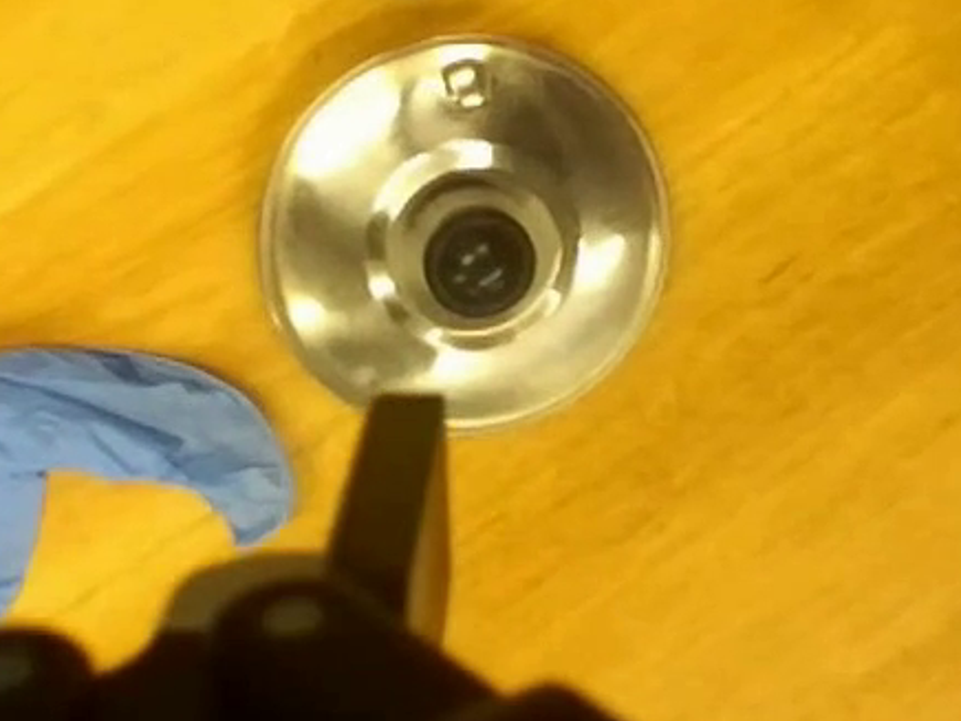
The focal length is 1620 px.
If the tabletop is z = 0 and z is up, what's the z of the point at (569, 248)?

about 1.7 cm

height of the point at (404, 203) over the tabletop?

about 1.6 cm

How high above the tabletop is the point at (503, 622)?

about 0.0 cm

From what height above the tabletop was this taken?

about 36.9 cm

